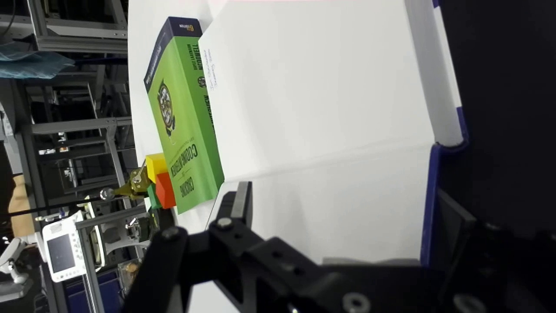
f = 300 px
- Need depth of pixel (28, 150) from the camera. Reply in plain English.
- 102.0 in from the camera.
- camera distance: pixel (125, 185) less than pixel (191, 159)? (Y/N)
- N.
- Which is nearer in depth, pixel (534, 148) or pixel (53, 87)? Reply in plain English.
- Pixel (534, 148) is the nearer one.
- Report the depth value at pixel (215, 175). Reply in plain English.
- I'd say 14.9 in.
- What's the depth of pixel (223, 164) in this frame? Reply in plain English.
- About 14.2 in.
